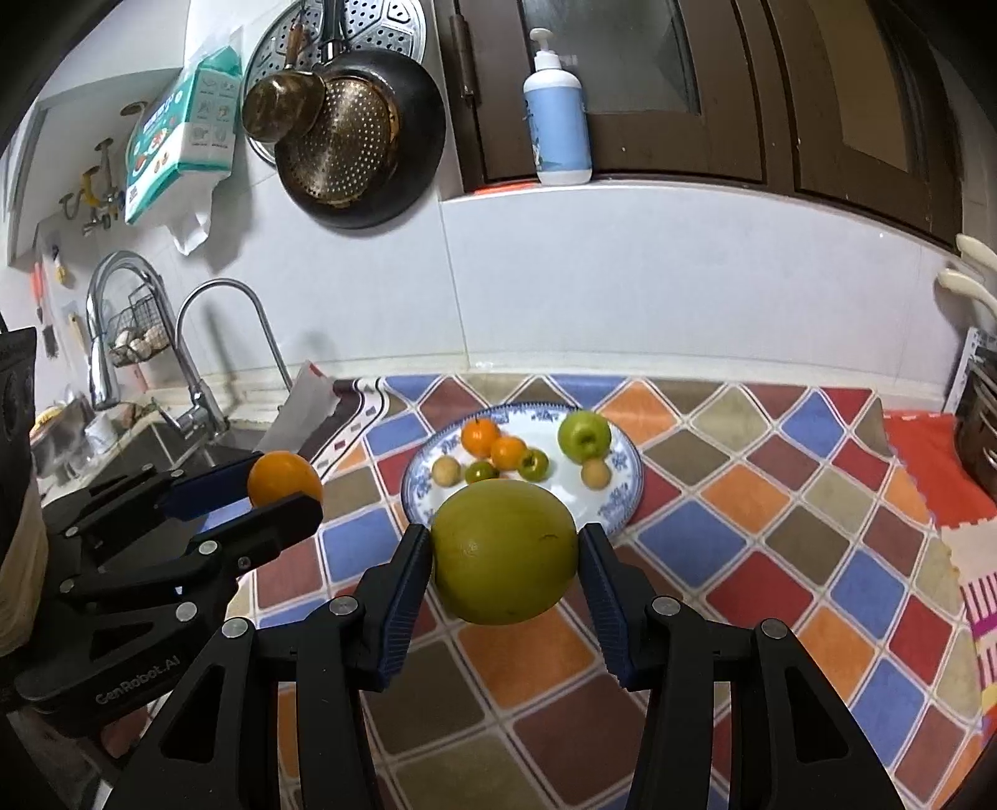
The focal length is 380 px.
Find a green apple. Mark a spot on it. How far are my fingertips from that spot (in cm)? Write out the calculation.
Where the fingertips would meet: pixel (507, 534), depth ≈ 12.9 cm
Green apple: pixel (583, 434), depth ≈ 33.5 cm
Ahead = object depth - fingertip depth = 33.5 - 12.9 = 20.6 cm
Right of the fingertips ≈ 6.9 cm
Down from the fingertips ≈ -3.1 cm
Total distance = √(ahead² + right² + down²) = √(20.6² + 6.9² + (-3.1)²) = 21.9 cm
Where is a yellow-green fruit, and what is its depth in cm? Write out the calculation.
Position in the image: (503, 535)
Opposite edges: (434, 556), (577, 545)
Span in pixels = √((577 - 434)² + (556 - 545)²) = 143 px
Real span ≈ 4.2 cm
Distance from the camera = focal length × real span / span in pixels = 380 × 4.2 / 143 = 11.2 cm
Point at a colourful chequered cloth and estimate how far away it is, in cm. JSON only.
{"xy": [780, 505], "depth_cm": 27.2}
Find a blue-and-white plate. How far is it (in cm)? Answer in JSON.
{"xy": [534, 423], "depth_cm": 41.3}
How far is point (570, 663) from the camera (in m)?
0.206
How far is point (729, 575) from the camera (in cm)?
23.2
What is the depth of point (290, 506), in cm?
11.8
